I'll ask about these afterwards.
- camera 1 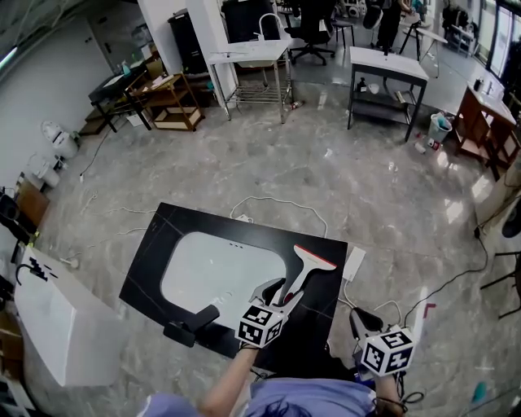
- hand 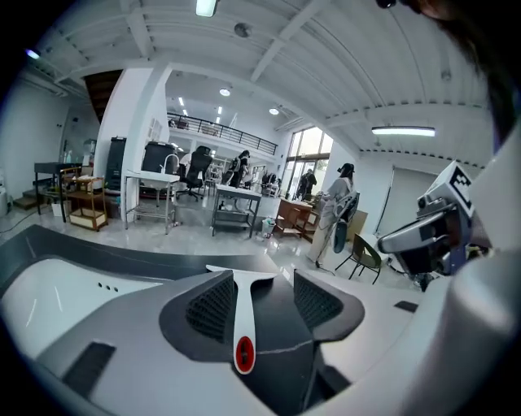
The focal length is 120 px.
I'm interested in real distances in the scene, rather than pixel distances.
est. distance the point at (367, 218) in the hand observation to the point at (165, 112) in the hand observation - 23.5 ft
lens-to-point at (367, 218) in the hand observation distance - 9.7 ft
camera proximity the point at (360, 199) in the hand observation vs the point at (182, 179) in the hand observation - the point at (182, 179) in the hand observation
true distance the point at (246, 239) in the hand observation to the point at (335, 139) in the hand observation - 10.7 ft
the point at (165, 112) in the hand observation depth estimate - 9.0 ft
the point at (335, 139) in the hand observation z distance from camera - 8.7 ft
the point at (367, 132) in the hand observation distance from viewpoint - 7.0 ft
